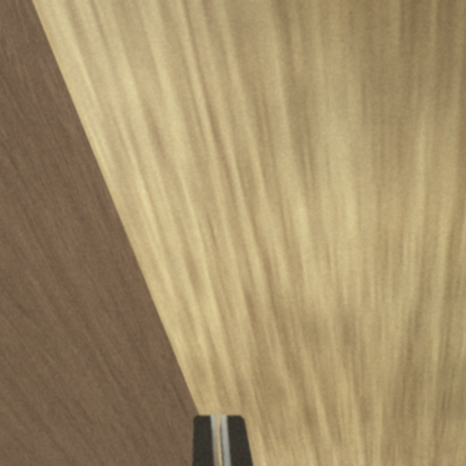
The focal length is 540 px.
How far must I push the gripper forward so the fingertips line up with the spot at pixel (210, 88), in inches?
2.4
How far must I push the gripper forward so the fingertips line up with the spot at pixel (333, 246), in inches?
2.3
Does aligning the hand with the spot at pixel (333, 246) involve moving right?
Yes.
